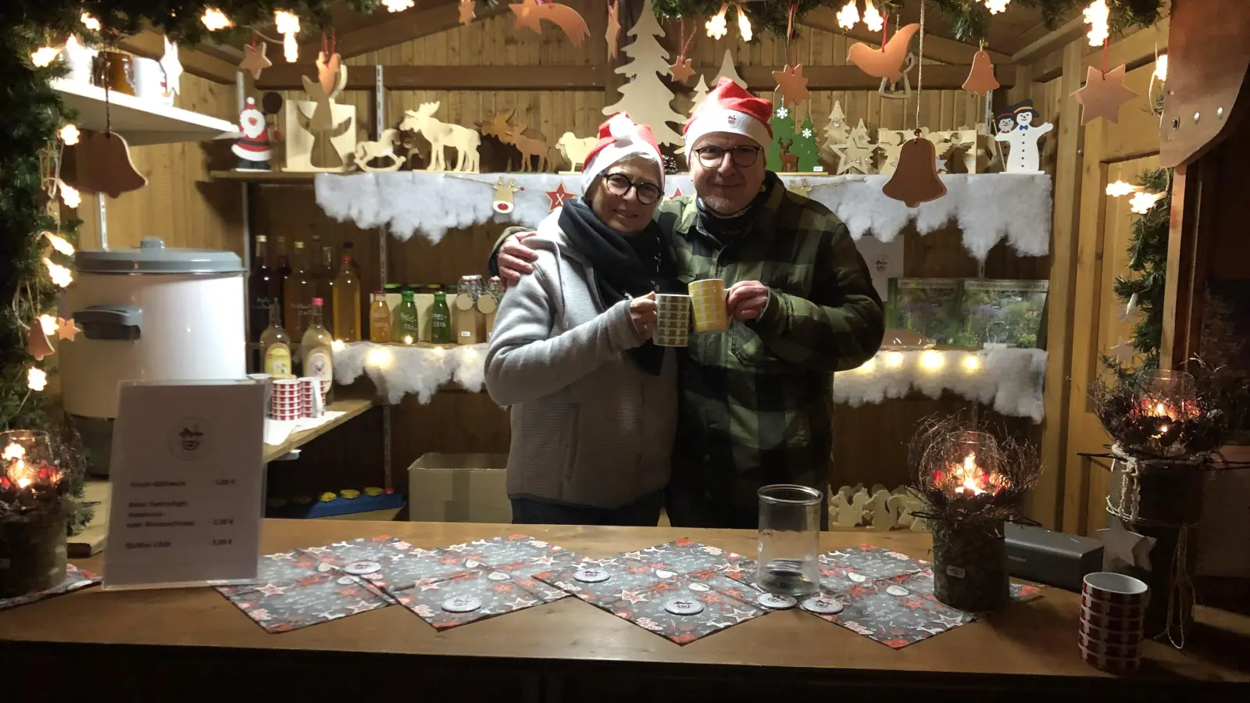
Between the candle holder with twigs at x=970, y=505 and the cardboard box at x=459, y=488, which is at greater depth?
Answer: the cardboard box
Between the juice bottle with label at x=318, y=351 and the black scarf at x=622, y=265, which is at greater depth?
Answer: the juice bottle with label
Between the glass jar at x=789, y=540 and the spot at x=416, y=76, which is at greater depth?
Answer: the spot at x=416, y=76
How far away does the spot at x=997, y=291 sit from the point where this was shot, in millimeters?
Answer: around 3234 mm
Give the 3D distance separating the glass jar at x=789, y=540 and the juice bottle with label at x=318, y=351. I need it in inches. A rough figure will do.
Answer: around 70 in
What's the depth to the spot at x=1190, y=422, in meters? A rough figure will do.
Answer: around 1.51 m
